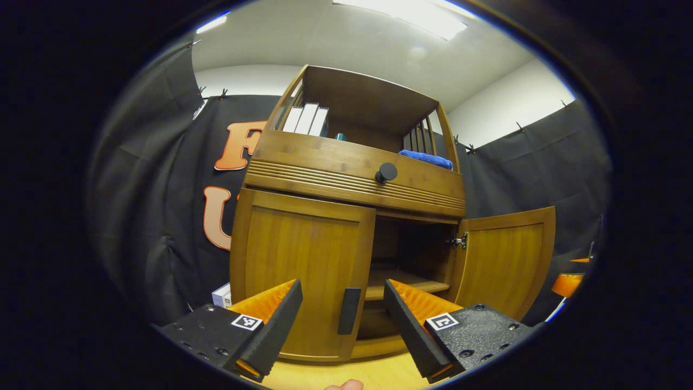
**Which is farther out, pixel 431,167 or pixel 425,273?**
pixel 425,273

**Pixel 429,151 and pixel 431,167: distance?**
around 0.274 meters

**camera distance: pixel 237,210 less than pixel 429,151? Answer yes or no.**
yes

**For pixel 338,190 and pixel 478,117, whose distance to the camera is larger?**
pixel 478,117

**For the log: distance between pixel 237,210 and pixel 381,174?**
around 0.284 meters

